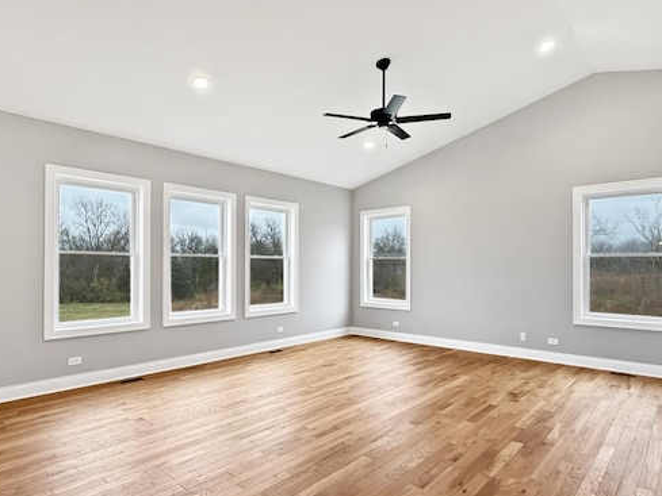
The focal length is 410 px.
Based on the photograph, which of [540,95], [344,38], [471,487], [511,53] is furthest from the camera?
[540,95]

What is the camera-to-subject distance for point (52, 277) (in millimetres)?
4271

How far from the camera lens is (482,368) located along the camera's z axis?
5.40 metres

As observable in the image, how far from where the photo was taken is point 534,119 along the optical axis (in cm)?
602

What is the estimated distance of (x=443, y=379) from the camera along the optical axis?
16.0ft

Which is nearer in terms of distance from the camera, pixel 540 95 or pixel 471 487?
pixel 471 487

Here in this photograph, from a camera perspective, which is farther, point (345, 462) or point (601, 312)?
point (601, 312)

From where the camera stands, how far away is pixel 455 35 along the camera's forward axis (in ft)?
14.1

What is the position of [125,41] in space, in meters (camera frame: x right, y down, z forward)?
(-1.76, -1.77, 3.50)

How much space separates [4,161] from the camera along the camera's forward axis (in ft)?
13.2

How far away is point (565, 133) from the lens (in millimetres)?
5774

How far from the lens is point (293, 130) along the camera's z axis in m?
5.50

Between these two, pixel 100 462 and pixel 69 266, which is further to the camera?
pixel 69 266

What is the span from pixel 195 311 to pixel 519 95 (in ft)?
17.4

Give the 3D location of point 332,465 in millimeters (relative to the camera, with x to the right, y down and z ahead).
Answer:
(5, 1453, 2725)

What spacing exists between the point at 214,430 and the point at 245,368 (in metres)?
2.03

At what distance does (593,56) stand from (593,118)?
82 cm

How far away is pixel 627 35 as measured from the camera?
4.55 metres

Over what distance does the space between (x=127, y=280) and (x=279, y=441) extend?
305 centimetres

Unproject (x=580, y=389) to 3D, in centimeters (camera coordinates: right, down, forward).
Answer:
(266, 153, 451)

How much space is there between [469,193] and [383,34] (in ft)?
10.6

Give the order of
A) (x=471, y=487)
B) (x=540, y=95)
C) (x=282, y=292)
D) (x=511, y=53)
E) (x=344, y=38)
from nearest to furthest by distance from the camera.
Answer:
(x=471, y=487), (x=344, y=38), (x=511, y=53), (x=540, y=95), (x=282, y=292)

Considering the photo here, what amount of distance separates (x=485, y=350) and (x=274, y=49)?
16.7 ft
